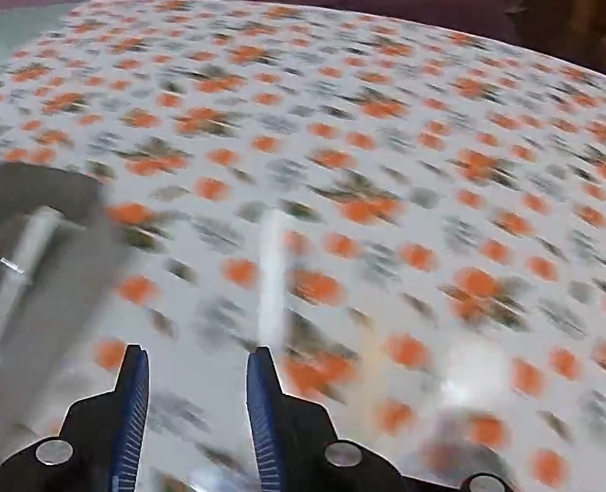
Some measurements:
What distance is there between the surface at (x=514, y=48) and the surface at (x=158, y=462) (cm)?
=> 63.8
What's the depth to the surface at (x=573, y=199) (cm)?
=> 37.4
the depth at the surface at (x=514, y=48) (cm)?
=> 57.5
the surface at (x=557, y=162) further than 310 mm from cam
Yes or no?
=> yes
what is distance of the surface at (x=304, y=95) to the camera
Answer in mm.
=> 452
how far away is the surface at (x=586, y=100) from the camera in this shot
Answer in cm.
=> 50.1
